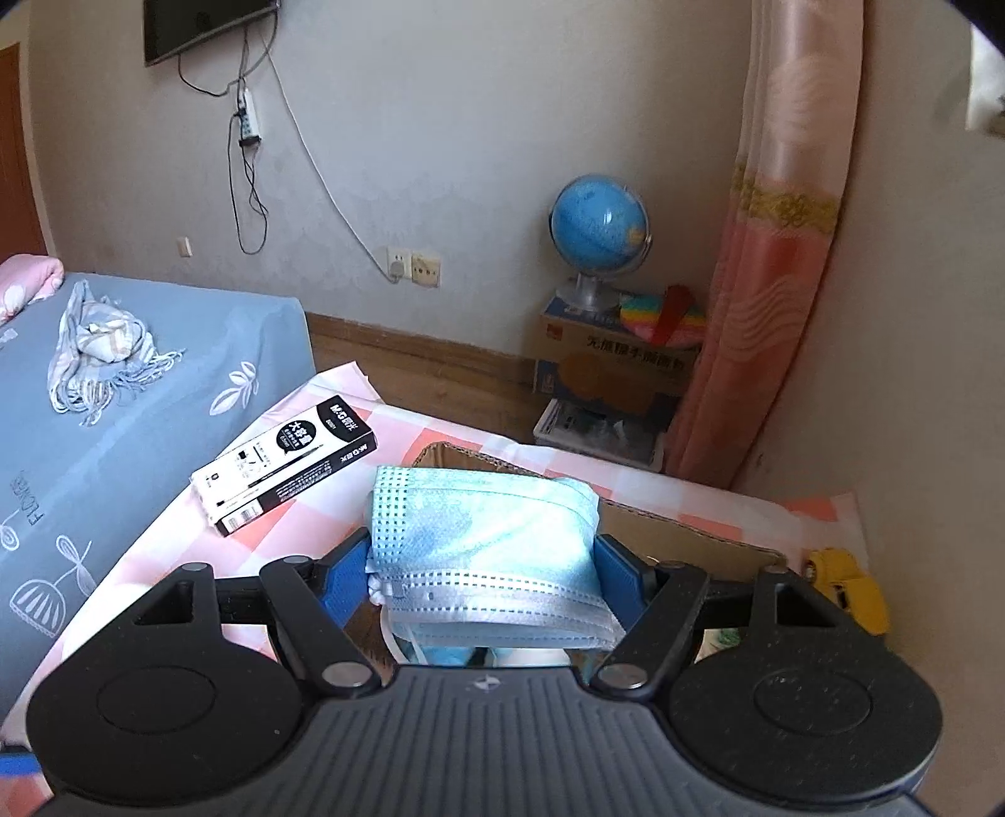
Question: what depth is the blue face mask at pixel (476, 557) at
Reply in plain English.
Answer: 11.5cm.

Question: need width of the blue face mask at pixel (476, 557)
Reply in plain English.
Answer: 6.0cm or so.

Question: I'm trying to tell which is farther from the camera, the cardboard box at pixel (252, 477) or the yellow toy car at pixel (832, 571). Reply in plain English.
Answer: The cardboard box, by depth.

